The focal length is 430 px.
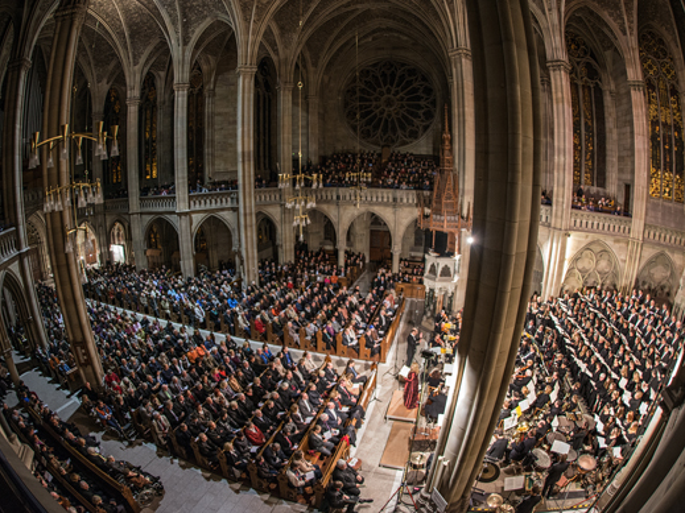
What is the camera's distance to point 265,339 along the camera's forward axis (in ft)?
50.8

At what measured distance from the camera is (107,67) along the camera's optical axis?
77.1ft

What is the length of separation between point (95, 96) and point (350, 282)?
1794 cm

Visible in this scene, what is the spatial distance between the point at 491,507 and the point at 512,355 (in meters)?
3.13

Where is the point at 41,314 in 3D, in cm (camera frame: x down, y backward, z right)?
(215, -1532, -1116)

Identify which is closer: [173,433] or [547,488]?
[547,488]

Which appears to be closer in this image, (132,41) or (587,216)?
(587,216)

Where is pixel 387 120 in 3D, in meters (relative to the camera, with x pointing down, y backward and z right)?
(-9.48, -29.92, 3.09)

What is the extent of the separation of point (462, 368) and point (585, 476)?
4.29 metres

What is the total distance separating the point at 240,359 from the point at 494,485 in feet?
24.9

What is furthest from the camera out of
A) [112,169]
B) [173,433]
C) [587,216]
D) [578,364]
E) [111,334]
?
[112,169]

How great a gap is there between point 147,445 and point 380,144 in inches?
960

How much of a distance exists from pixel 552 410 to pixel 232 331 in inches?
430

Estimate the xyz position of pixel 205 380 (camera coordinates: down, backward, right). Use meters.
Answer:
(3.29, -11.17, -3.65)

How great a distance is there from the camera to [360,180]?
24934 millimetres

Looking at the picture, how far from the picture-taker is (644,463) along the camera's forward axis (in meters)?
4.47

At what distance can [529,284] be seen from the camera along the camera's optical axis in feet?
20.4

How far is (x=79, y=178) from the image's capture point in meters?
24.5

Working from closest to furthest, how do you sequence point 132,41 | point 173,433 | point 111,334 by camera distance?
point 173,433
point 111,334
point 132,41

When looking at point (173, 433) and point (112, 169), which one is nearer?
point (173, 433)

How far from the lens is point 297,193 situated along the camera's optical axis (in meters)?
24.4

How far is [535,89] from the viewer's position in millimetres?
5851

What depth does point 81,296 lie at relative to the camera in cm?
1177
